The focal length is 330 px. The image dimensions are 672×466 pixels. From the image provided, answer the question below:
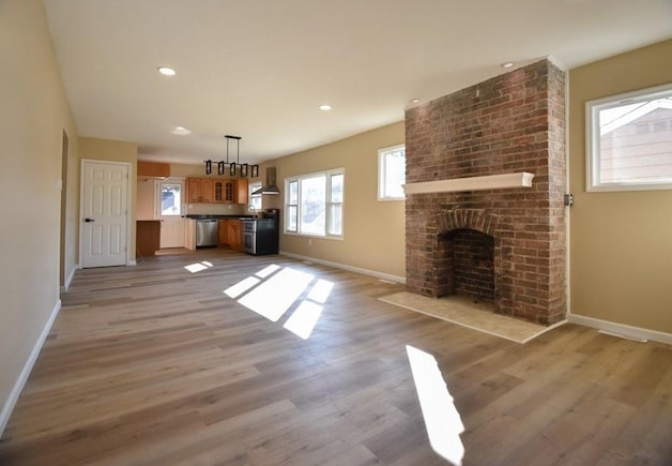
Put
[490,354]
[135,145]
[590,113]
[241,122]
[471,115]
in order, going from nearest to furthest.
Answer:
[490,354] → [590,113] → [471,115] → [241,122] → [135,145]

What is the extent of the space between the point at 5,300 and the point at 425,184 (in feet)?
12.7

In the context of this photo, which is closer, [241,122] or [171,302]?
[171,302]

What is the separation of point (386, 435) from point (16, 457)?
162 cm

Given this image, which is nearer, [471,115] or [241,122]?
[471,115]

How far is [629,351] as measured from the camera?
8.68ft

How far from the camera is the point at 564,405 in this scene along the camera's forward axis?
190 cm

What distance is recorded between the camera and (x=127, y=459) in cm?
143

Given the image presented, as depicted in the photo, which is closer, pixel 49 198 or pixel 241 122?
pixel 49 198

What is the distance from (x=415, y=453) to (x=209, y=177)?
9986 millimetres

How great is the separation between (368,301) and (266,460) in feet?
8.92

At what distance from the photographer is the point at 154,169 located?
819 centimetres

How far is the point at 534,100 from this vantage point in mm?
3262

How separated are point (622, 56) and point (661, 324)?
2380 mm

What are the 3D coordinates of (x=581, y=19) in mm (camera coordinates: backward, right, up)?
(-2513, 1843, 1599)

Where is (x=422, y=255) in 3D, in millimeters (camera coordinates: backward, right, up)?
(-4395, 1130, -295)

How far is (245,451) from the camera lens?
149 centimetres

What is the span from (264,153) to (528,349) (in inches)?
266

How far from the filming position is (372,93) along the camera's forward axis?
13.2 ft

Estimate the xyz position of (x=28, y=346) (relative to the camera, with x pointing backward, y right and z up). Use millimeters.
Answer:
(-2216, -2042, -753)

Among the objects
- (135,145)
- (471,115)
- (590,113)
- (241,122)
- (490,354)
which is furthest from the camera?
(135,145)

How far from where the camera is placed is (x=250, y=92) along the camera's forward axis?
3999 mm

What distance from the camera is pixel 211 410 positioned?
1806 millimetres
